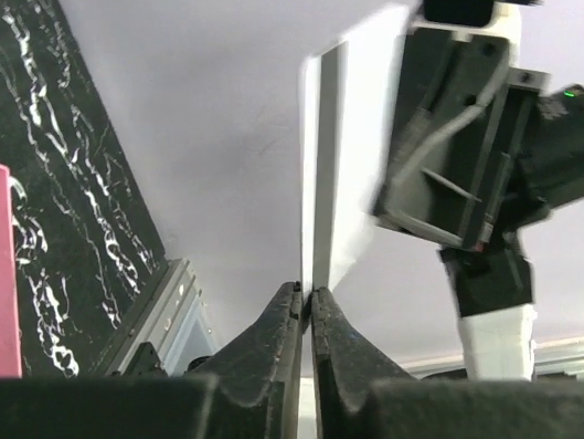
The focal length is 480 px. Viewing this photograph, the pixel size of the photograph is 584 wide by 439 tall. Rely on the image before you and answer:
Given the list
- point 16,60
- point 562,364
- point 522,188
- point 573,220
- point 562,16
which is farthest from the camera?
point 562,364

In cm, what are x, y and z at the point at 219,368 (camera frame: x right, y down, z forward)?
(-1.2, 2.5, 8.0)

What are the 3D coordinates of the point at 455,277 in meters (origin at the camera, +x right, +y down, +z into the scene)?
(0.121, 0.043, 0.347)

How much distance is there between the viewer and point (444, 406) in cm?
3.1

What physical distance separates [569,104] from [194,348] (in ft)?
2.04

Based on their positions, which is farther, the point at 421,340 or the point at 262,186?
the point at 421,340

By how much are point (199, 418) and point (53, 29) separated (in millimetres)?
633

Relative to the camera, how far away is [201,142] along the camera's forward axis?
2.208 feet

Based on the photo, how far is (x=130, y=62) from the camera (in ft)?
2.08

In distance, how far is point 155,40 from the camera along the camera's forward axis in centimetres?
61.9

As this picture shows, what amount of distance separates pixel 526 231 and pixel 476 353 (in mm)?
364

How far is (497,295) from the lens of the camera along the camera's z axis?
338 mm

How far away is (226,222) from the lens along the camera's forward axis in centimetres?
72.8

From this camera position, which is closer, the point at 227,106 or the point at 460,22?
the point at 460,22

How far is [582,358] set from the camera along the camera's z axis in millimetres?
752

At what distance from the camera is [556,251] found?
2.281 feet

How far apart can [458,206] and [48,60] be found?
49.9 centimetres

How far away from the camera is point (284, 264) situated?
757 millimetres

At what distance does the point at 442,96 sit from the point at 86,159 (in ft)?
1.56

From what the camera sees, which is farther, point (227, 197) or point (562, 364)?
point (562, 364)

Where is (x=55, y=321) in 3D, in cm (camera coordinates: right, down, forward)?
(-22.7, 9.8, 46.4)

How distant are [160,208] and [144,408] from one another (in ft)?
2.36

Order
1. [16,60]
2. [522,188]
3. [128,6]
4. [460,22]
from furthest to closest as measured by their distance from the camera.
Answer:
[128,6] > [16,60] > [522,188] > [460,22]
